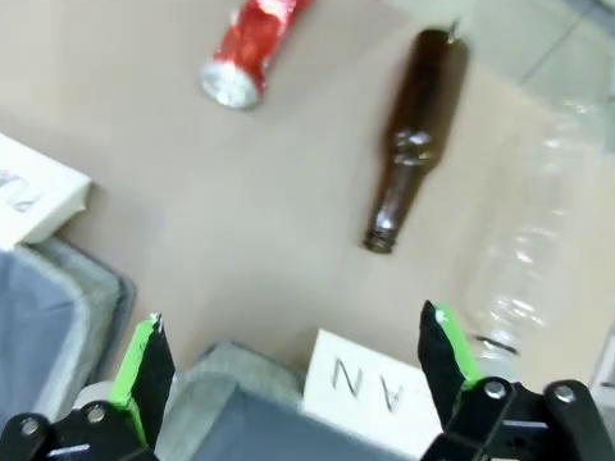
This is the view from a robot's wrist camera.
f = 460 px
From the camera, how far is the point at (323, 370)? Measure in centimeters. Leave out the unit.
30.8
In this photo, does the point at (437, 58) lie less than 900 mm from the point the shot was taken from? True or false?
True.
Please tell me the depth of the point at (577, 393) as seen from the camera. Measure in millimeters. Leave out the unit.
91
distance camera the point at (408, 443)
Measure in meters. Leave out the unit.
0.277
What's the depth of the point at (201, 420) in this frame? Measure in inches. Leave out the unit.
13.4
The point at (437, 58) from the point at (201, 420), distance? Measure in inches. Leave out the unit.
13.7
